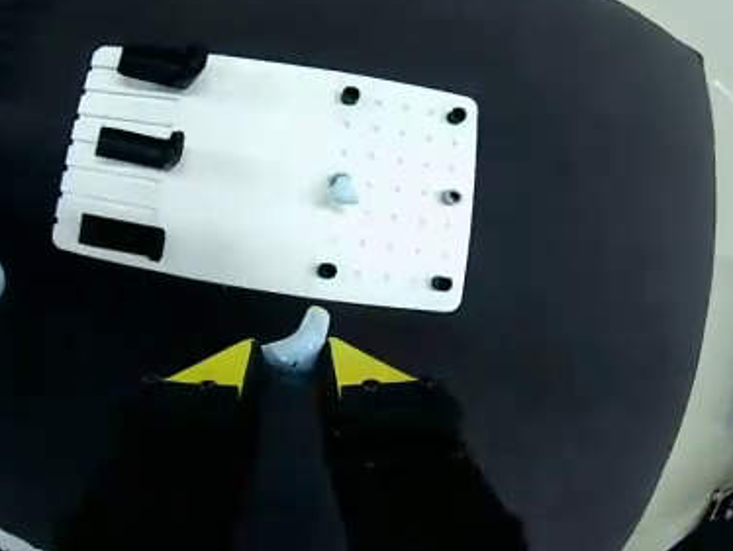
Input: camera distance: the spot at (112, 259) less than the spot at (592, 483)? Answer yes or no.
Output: Yes.
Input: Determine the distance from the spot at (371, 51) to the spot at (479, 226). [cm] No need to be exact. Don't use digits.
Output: Fifteen centimetres.
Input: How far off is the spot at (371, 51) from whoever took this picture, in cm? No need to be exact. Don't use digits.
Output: Twenty-seven centimetres.
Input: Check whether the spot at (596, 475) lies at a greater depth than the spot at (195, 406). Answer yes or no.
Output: Yes.
